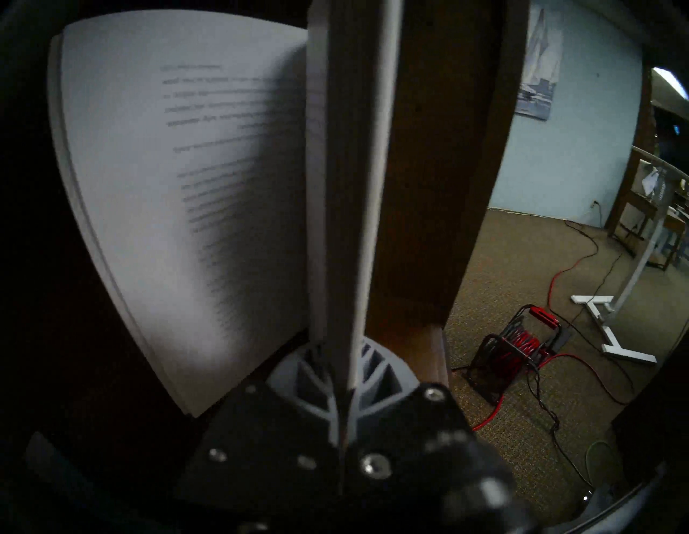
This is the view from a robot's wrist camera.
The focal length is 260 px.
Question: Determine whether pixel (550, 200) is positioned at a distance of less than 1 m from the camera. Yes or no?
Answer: No

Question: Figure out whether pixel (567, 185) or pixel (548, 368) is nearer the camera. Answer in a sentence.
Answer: Pixel (548, 368) is closest.

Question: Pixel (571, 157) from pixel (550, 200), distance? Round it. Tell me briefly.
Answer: About 0.5 m, straight-line.

